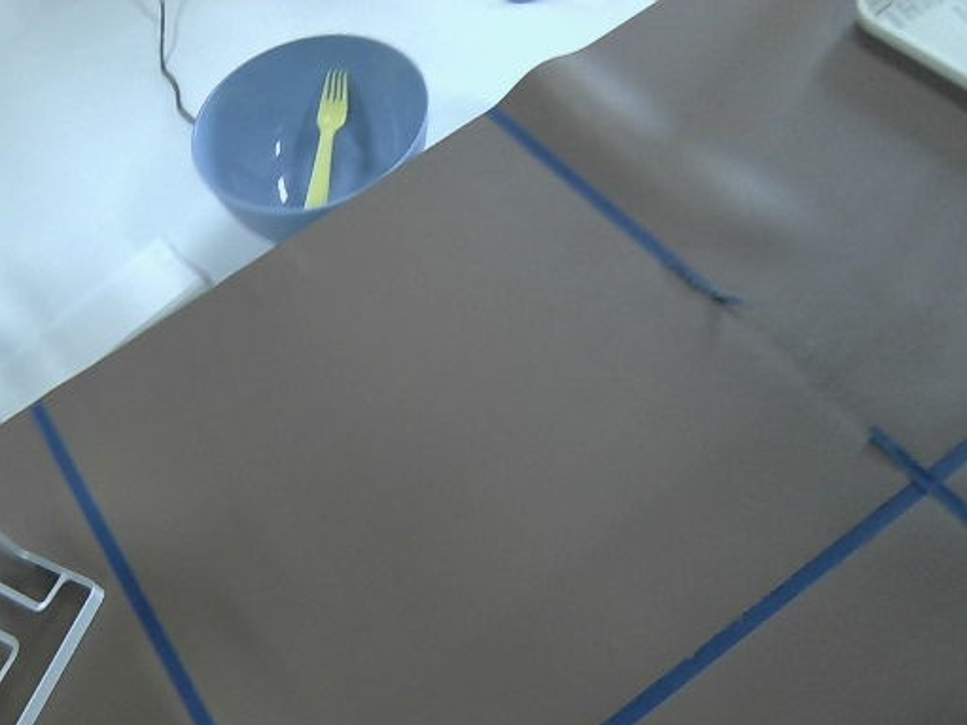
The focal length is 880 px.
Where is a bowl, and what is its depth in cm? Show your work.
Location: (254, 131)
Endpoints: (209, 185), (410, 61)
Size in pixels = √((410 − 209)² + (185 − 61)²) = 236 px
True size ≈ 19.5 cm
Depth = focal length × true size ÷ size in pixels = 880 × 19.5 ÷ 236 = 72.7 cm
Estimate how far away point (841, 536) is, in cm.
48.0
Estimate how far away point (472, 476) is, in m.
0.534
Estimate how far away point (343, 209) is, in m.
0.648
